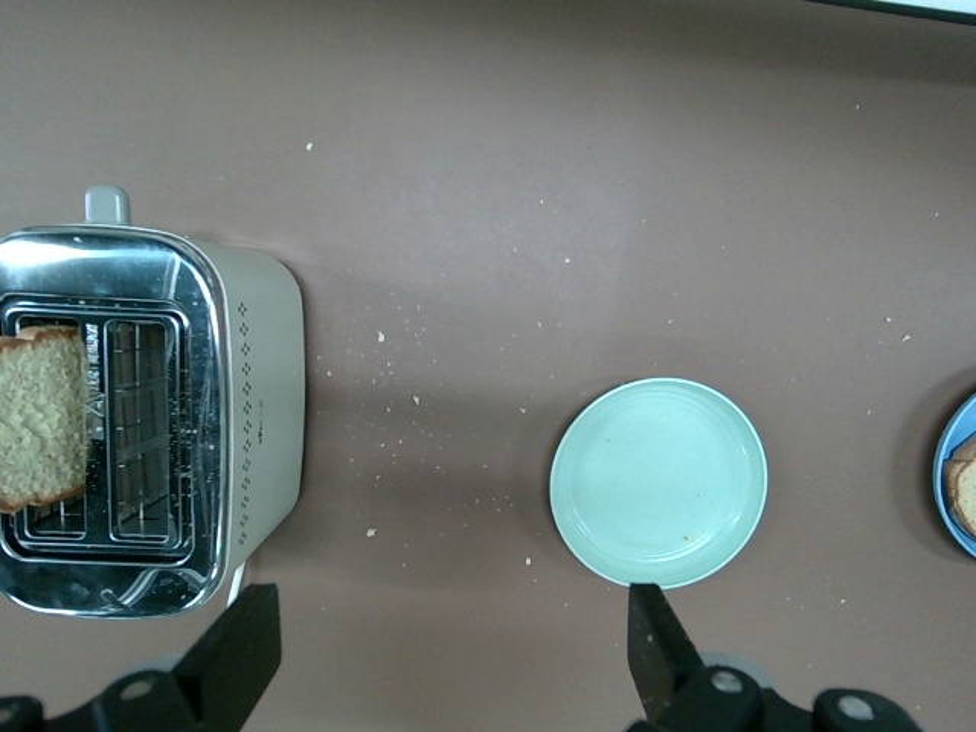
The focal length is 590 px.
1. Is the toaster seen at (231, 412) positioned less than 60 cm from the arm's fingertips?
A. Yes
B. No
A
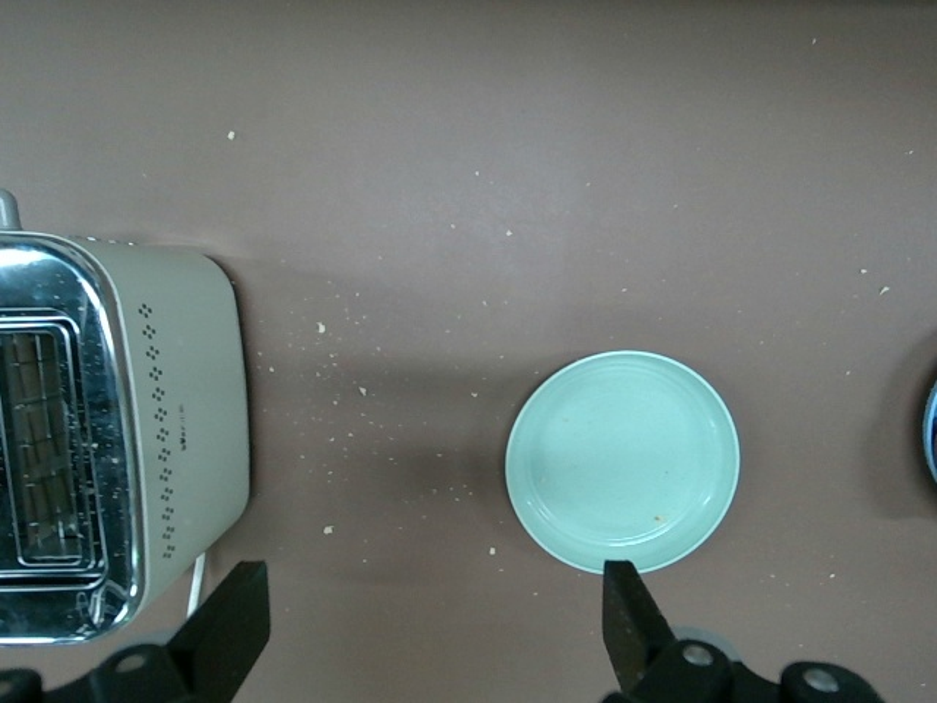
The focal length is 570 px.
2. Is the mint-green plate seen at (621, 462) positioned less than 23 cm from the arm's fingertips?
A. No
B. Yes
A
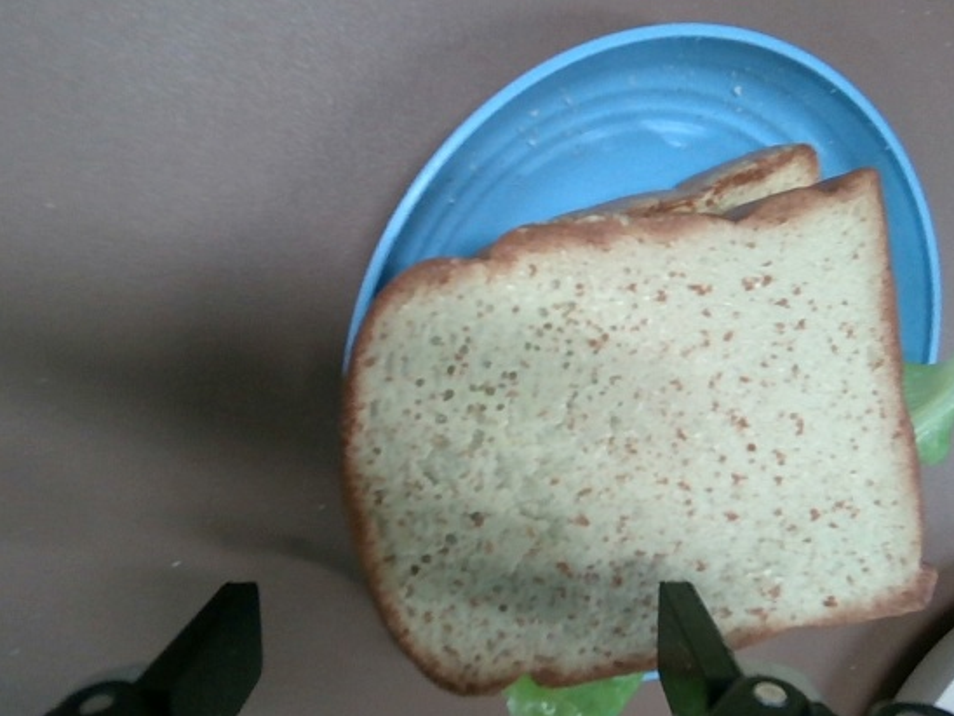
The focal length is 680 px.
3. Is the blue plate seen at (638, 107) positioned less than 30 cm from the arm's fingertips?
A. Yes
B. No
A
